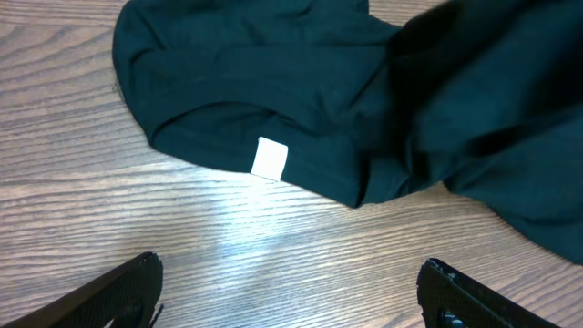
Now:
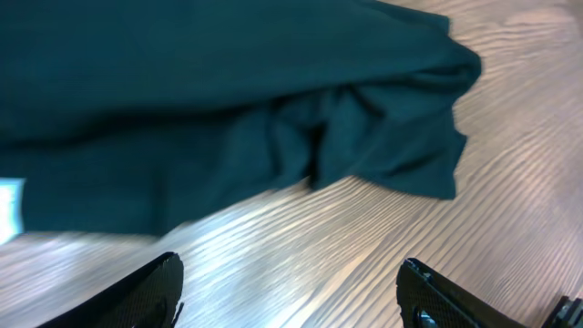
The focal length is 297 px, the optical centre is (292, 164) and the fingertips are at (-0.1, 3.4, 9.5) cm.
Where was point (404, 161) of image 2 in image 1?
[548, 217]
